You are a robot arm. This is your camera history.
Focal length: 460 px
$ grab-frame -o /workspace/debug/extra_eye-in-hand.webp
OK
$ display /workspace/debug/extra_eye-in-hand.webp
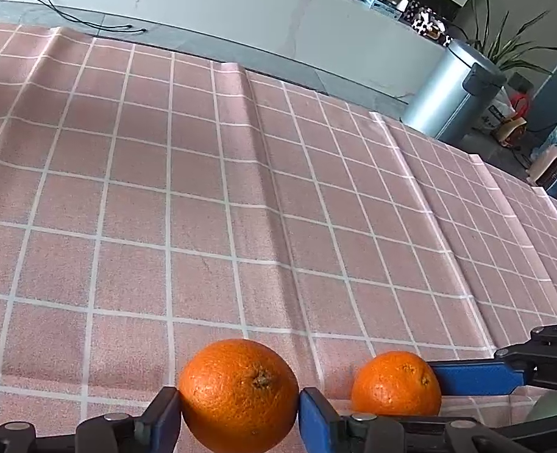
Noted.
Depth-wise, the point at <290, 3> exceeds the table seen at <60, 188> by 1220 mm.
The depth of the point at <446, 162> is 504 mm.
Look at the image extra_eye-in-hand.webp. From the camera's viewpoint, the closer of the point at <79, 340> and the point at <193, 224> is the point at <79, 340>.
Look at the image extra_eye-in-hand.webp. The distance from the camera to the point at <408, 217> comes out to 374 mm.
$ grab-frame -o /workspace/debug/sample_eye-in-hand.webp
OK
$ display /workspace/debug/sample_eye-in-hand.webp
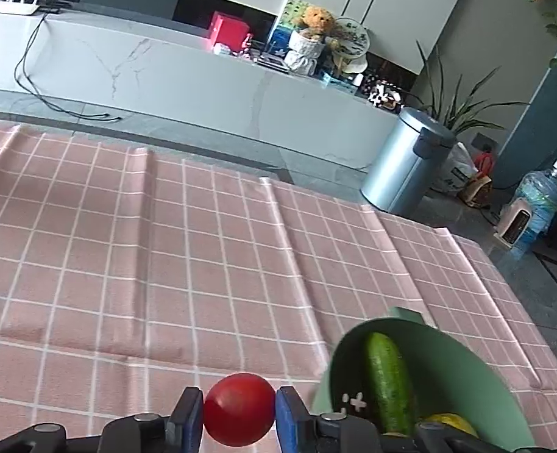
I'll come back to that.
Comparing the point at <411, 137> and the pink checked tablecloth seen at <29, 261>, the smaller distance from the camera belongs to the pink checked tablecloth seen at <29, 261>.
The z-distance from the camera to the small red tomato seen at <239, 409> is 141 mm.
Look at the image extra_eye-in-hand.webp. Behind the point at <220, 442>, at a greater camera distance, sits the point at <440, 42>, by 1562 mm.
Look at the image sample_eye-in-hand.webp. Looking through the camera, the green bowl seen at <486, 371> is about 341 mm away.
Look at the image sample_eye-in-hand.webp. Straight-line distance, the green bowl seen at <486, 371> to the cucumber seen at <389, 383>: 108 mm.
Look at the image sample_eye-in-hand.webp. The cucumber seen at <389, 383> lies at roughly 298 mm from the camera.
